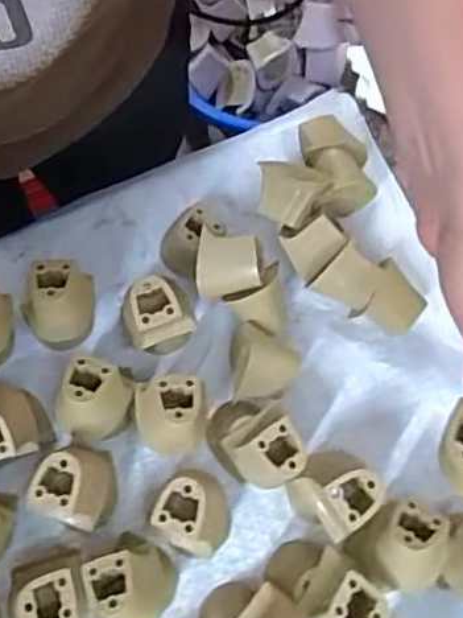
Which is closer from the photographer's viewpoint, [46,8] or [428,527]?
[46,8]

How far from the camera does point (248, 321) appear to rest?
19.45 inches

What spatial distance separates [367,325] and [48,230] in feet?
0.779

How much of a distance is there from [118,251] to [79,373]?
0.364 ft

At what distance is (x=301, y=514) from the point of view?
19.87 inches

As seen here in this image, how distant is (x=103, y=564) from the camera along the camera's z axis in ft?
1.401

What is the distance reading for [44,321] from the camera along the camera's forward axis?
465 mm

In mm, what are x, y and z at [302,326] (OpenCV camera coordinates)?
(50, 12, 534)

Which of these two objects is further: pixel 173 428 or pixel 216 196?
pixel 216 196

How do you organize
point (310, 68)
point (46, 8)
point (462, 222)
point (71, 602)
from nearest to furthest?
point (46, 8) → point (462, 222) → point (71, 602) → point (310, 68)

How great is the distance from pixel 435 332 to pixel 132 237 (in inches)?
8.81

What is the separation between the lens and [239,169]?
0.556 metres

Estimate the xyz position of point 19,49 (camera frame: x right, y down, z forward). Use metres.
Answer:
(-0.088, -0.108, 0.299)

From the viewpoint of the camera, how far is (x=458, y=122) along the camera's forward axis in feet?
1.135

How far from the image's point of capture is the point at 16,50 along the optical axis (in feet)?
0.987

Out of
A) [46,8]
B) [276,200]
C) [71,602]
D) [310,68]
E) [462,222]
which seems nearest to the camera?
[46,8]

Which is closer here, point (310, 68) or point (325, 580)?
point (325, 580)

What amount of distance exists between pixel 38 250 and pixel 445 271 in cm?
29.2

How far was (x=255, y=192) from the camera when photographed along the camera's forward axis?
55.3cm

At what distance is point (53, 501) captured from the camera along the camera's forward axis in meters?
0.428

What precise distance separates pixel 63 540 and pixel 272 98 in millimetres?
472

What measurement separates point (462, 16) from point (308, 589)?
0.327 m

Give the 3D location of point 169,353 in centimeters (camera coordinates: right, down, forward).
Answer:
(-4.3, 3.0, 52.1)
